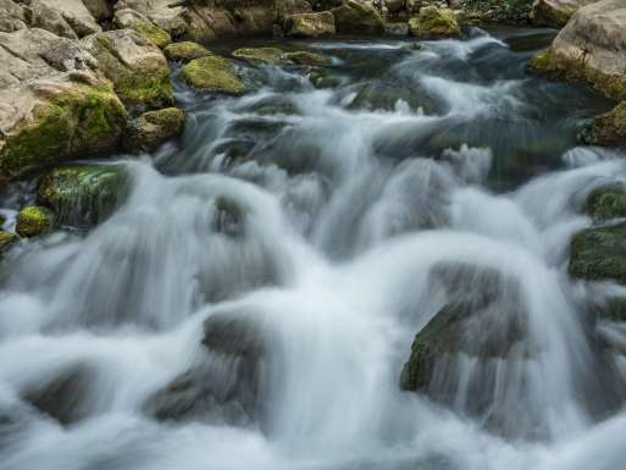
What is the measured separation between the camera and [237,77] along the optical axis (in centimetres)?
1088

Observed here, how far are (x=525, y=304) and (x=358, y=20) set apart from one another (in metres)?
13.3

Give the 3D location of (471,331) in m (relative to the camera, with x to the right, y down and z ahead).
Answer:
(1.35, 0.82, 4.65)

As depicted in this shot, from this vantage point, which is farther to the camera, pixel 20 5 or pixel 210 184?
pixel 20 5

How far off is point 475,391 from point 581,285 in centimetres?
179

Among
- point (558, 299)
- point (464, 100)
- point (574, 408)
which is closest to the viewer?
point (574, 408)

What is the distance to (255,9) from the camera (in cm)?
1606

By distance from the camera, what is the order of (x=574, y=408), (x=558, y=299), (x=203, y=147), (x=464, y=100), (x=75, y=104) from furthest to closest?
(x=464, y=100), (x=203, y=147), (x=75, y=104), (x=558, y=299), (x=574, y=408)

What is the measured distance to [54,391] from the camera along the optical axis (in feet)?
15.9

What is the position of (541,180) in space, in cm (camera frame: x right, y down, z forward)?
(306, -74, 733)

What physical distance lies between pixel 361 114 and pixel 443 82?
274 cm

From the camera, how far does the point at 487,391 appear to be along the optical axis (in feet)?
14.6

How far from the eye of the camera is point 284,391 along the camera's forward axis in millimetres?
4851

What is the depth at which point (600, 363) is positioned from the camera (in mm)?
4710

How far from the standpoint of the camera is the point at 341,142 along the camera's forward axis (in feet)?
27.8

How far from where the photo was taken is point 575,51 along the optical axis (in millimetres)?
10476

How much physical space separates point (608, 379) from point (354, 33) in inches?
544

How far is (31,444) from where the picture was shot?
430 centimetres

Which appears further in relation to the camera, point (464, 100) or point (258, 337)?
point (464, 100)

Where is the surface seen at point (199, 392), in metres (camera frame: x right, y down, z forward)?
(-1.00, 1.38, 4.72)

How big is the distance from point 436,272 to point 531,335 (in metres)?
1.14

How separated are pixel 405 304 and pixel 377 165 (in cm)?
293
